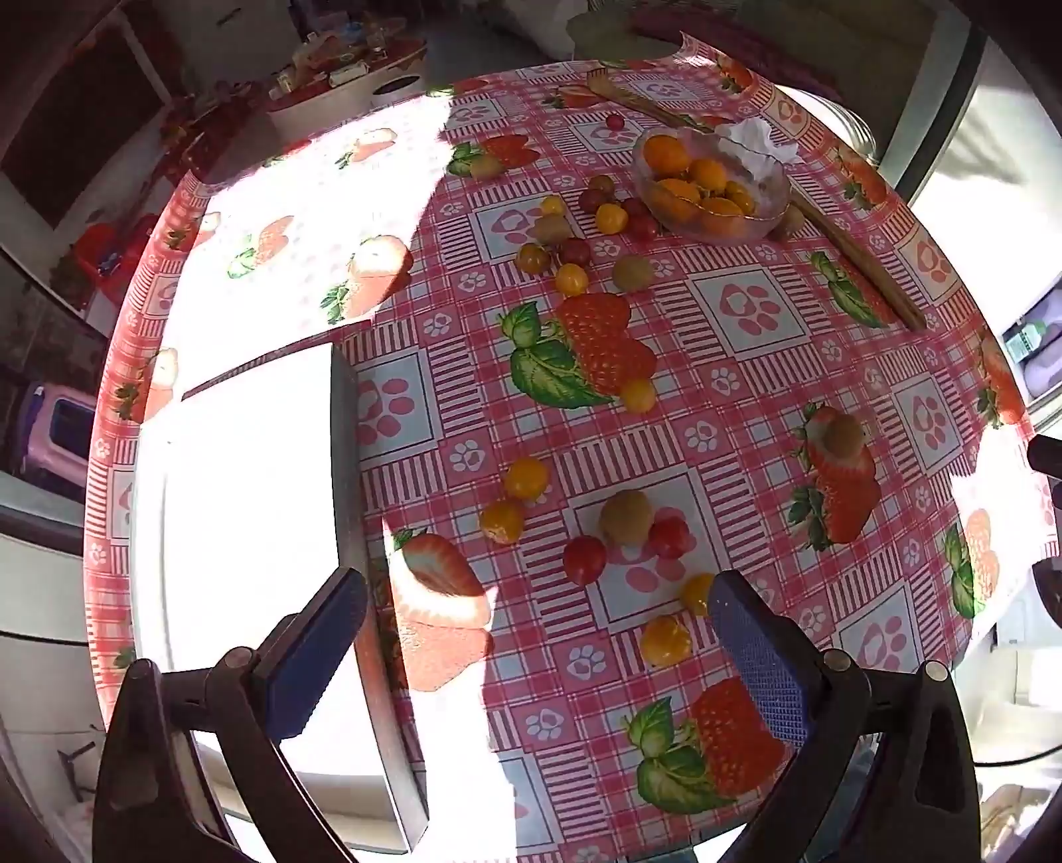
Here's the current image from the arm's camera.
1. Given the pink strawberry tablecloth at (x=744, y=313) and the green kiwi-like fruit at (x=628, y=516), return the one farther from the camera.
It's the pink strawberry tablecloth.
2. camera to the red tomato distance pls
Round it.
18 cm from the camera.
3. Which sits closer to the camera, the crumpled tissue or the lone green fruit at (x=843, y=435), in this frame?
the lone green fruit
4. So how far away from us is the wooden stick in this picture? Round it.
Roughly 24 cm from the viewpoint.
